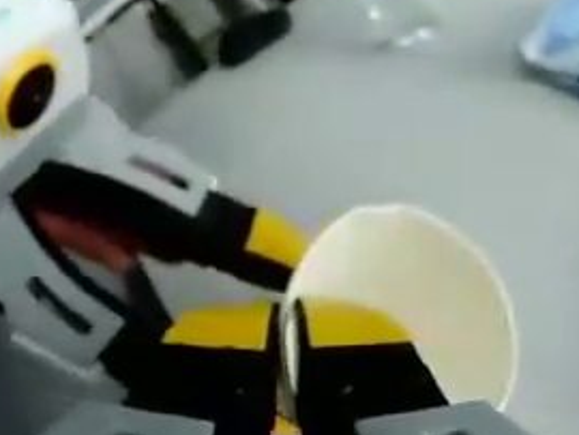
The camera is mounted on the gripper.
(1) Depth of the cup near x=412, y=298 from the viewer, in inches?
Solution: 4.8
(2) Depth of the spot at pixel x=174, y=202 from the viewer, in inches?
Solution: 6.6
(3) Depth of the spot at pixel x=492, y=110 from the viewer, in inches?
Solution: 10.3
